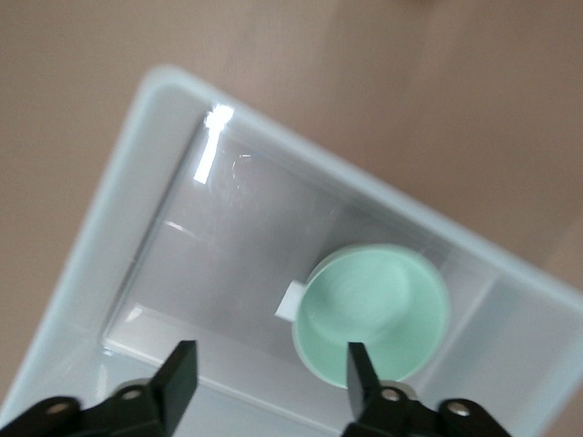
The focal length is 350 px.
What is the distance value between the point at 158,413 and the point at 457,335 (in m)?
0.292

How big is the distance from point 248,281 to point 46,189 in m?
0.172

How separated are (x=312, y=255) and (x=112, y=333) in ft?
0.600

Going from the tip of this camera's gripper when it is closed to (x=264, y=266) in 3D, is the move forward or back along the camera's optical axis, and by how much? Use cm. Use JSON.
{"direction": "forward", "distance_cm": 13.1}

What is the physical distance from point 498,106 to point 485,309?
176 mm

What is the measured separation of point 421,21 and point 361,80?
6.2 centimetres

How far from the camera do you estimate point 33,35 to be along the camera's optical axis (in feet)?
0.812

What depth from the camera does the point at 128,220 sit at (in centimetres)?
24.1

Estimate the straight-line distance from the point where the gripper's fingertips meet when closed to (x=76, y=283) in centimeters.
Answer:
13.1

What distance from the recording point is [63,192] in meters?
0.271

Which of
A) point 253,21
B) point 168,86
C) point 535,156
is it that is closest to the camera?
point 168,86

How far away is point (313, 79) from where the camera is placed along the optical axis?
0.267 meters

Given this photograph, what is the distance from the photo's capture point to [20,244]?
0.909ft

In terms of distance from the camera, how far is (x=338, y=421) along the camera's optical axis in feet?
1.097

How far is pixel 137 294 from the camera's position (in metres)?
0.292

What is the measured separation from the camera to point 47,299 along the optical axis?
11.35 inches

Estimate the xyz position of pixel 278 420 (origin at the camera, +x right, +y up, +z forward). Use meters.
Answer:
(-0.015, -0.183, 0.324)

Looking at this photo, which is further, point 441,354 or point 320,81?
point 441,354

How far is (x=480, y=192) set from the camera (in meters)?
0.296

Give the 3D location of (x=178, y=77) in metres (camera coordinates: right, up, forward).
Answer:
(-0.057, 0.071, 0.171)

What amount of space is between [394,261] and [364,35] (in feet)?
0.589

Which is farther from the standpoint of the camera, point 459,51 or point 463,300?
point 463,300

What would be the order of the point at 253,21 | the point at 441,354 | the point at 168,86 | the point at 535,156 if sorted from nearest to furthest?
the point at 168,86 < the point at 253,21 < the point at 535,156 < the point at 441,354

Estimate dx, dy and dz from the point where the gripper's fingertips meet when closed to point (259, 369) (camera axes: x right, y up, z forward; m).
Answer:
(-0.021, -0.070, 0.152)

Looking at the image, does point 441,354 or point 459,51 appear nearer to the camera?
point 459,51

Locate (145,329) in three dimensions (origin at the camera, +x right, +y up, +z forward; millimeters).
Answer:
(-127, -91, 299)

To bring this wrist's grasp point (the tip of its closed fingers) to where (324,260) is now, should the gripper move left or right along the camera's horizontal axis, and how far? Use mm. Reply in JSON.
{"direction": "right", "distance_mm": 36}
